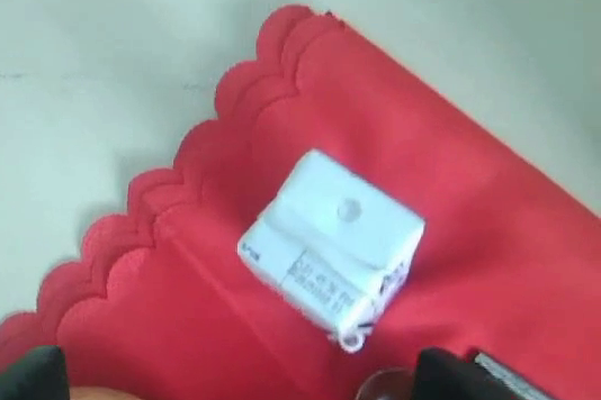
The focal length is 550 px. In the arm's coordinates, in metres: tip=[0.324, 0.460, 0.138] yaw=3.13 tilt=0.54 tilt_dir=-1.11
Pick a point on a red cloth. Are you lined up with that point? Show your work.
Red cloth: pixel (159, 316)
Going straight down, the gripper lands at: (313, 335)
Offset right in the picture ≈ -0.079 m
Offset up in the picture ≈ 0.007 m
Picture right, in the arm's axes = (cos(yaw), sin(yaw)) = (cos(3.13), sin(3.13)) = (-1.000, 0.012)
Picture up, in the arm's axes = (-sin(yaw), cos(yaw)) = (-0.012, -1.000)
Move = offset right × picture right + offset up × picture up = -0.079 × (-1.000, 0.012) + 0.007 × (-0.012, -1.000) = (0.079, -0.008) m
Goal = tip + move = (0.324, 0.460) + (0.079, -0.008) = (0.403, 0.452) m
Distance to move = √(0.079² + (-0.008)²) = 0.079 m
Lined up (within 0.02 m)? 0.079 ≥ 0.02, so no
